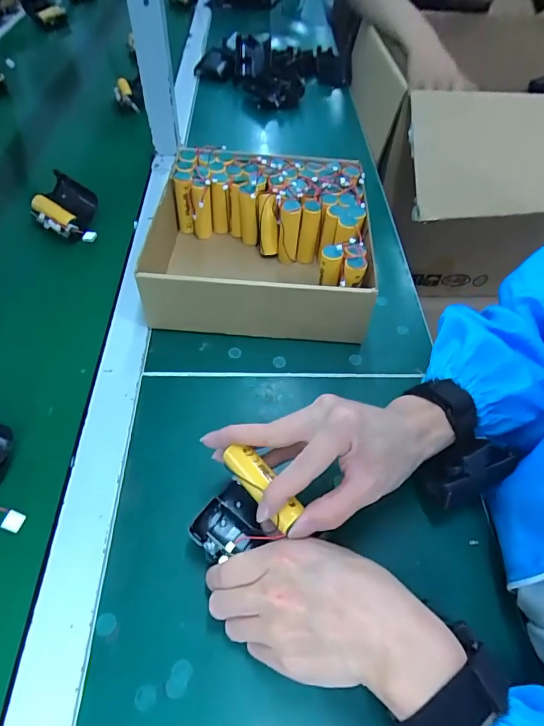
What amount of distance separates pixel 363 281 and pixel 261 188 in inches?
6.98

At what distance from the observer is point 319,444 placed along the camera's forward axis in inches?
11.13

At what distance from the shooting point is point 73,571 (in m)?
0.316

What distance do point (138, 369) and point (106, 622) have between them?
0.697ft

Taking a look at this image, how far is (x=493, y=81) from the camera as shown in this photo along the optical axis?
40.92 inches

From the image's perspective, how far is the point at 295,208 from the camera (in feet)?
1.596

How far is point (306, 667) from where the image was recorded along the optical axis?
0.250 meters

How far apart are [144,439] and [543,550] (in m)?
0.307

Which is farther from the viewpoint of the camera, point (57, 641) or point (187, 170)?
point (187, 170)

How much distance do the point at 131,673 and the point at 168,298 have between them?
0.296 metres

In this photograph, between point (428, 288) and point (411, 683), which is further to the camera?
point (428, 288)

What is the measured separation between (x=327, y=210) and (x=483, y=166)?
0.300 meters

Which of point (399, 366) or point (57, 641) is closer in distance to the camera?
point (57, 641)

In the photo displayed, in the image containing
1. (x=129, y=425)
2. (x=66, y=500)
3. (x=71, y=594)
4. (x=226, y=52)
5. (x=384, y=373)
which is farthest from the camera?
(x=226, y=52)

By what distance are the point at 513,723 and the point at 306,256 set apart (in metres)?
0.444

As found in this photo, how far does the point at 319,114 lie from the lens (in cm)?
82.9

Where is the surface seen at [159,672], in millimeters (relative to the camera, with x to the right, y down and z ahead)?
(-73, 200, 284)

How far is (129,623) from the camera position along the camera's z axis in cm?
30.0

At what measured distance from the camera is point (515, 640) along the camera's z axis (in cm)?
29.1

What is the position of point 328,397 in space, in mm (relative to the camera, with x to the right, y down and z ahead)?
(39, 24, 300)

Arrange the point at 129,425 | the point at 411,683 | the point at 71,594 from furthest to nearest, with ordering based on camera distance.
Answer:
1. the point at 129,425
2. the point at 71,594
3. the point at 411,683

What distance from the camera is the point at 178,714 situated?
0.272 m

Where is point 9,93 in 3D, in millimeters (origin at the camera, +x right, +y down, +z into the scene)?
(-495, -507, 828)
